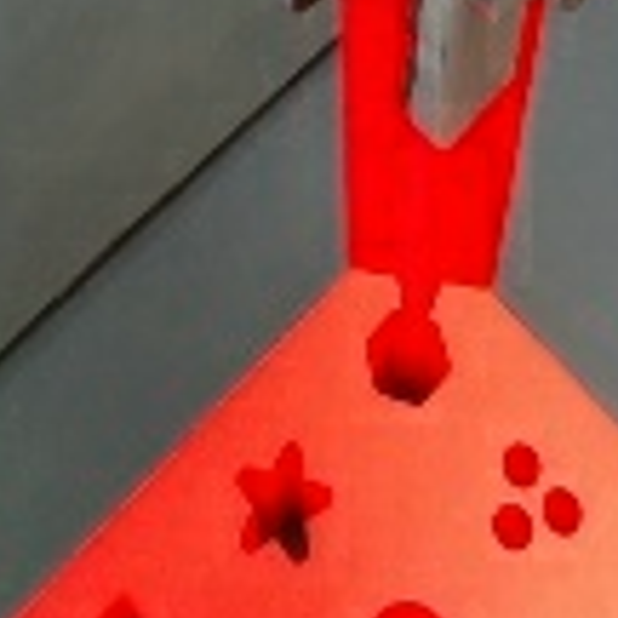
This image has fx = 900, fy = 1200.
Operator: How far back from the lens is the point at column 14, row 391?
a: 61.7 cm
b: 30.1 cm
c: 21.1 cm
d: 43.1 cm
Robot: d
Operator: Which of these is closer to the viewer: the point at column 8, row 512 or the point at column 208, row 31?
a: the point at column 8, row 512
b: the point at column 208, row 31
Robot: a
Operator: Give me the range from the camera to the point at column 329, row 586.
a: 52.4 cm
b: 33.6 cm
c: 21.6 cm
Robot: b
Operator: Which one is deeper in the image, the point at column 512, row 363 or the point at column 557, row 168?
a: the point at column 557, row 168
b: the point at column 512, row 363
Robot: a
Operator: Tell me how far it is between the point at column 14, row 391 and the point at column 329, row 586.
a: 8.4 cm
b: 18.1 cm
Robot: b
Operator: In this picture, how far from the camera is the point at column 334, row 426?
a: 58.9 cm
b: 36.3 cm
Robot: b
